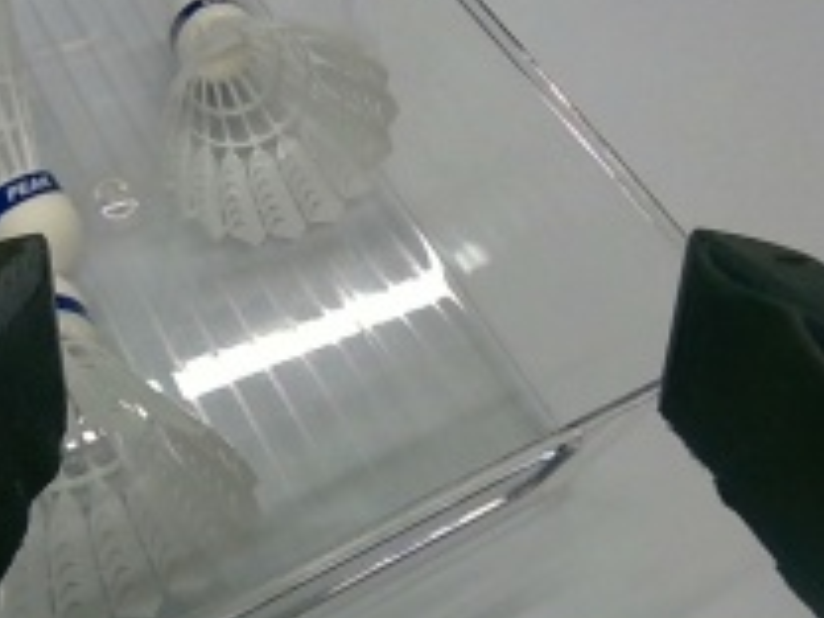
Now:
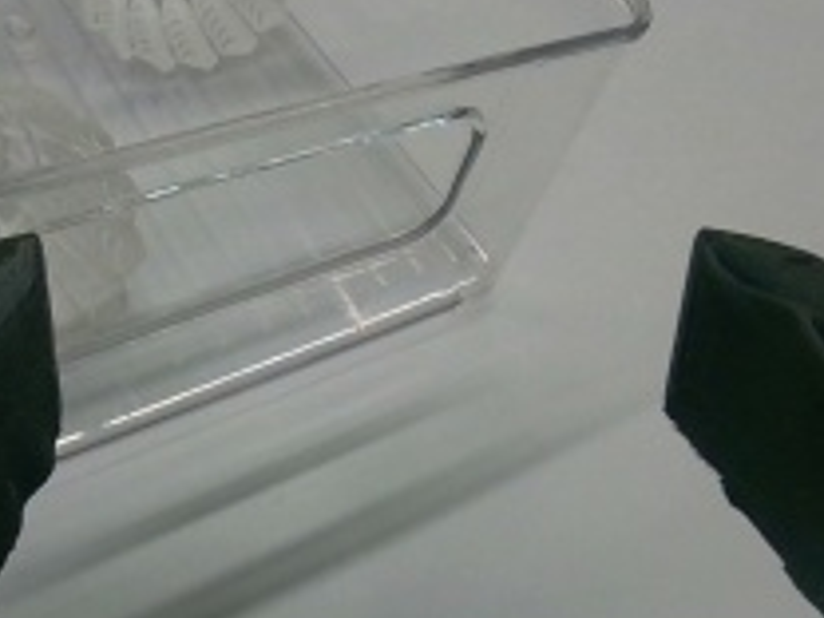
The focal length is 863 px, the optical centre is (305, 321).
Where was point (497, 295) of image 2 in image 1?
[577, 482]
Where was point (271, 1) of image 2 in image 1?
[357, 167]
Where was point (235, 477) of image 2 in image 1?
out of view
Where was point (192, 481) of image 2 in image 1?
out of view
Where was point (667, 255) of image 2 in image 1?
hidden
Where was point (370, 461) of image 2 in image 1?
out of view
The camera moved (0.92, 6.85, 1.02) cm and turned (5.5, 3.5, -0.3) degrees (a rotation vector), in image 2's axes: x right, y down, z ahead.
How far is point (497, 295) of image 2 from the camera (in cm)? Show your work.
In image 1: (577, 482)
Lens distortion: small
Without the rotation = (577, 482) rotated by (-5.5, -3.5, 0.3) degrees = (524, 567)
Shift in y = 567 - 295 = 272 px
Pixels from centre = 567 - 321 = 246 px
Depth = (focal length × move down - pixels from centre × move ahead) / shift = (863 × 6.85 - 246 × 1.02) / 272 = (5911.55 - 250.92) / 272 = 5660.63 / 272 = 20.8 cm
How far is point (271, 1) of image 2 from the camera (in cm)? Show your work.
In image 1: (357, 167)
Lens distortion: small
Without the rotation = (357, 167) rotated by (-5.5, -3.5, 0.3) degrees = (304, 252)
Shift in y = 252 - 1 = 251 px
Pixels from centre = 252 - 321 = -69 px
Depth = (focal length × move down - pixels from centre × move ahead) / shift = (863 × 6.85 - (-69) × 1.02) / 251 = (5911.55 - (-70.38)) / 251 = 5981.93 / 251 = 23.8 cm
